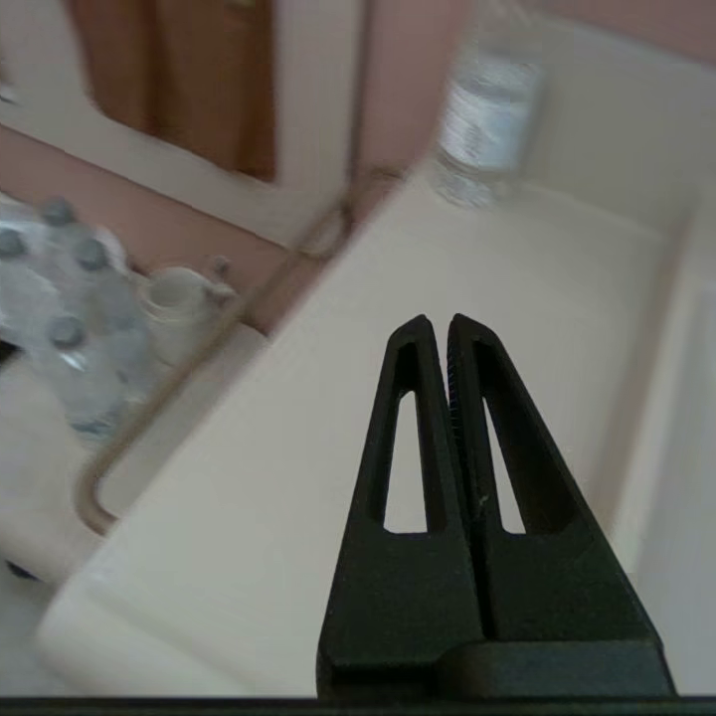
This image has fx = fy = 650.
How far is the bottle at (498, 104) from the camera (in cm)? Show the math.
Real size ≈ 7.6 cm
Endpoints: (448, 94), (536, 113)
Size in pixels = sqrt((536 - 448)^2 + (113 - 94)^2) = 90 px
Distance = focal length * real size / size in pixels = 650 * 7.6 / 90 = 54.9 cm
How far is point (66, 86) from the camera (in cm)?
80.9
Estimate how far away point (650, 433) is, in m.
0.356
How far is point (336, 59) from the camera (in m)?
0.627
